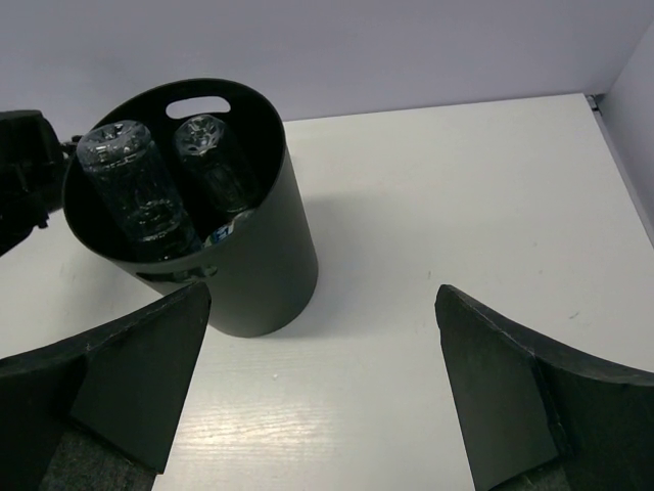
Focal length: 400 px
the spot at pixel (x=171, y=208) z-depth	38.7 cm
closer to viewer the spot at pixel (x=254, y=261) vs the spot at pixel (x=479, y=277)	The spot at pixel (x=254, y=261)
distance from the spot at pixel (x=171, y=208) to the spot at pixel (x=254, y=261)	11.2 cm
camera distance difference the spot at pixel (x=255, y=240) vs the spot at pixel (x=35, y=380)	25.6 cm
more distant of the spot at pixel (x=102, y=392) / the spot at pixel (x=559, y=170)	The spot at pixel (x=559, y=170)
